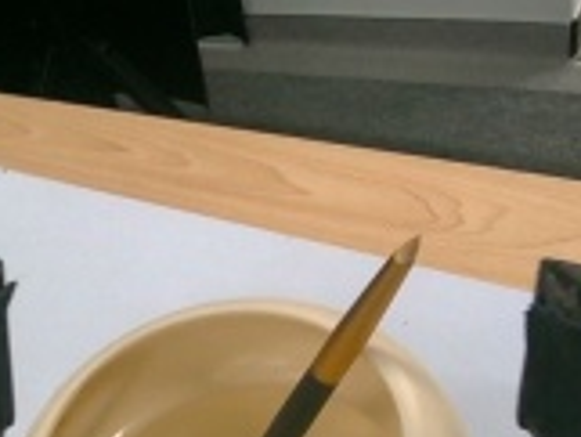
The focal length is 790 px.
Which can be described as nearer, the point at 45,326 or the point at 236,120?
the point at 45,326

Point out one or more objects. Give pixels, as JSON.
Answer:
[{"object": "thin brush", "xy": [290, 420]}]

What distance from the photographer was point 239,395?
0.20 m

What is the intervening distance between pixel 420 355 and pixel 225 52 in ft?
5.60

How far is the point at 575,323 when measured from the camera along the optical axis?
0.09m

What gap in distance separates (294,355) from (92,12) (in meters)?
1.35

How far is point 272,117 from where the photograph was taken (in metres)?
1.67

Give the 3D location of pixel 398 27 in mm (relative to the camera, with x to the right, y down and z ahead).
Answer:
(224, -406, 1752)

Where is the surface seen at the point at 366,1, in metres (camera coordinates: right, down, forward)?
(0.155, -0.460, 1.749)

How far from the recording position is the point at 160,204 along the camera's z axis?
1.432 feet

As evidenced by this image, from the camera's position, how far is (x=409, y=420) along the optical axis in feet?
0.52

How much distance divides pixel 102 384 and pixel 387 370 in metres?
0.07

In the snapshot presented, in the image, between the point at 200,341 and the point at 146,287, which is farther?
the point at 146,287

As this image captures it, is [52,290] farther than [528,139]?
No

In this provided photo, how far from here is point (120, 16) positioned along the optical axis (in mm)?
1403

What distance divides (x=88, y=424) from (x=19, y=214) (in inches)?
10.28

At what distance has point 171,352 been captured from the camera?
0.20 m

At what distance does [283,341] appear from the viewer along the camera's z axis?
194 mm
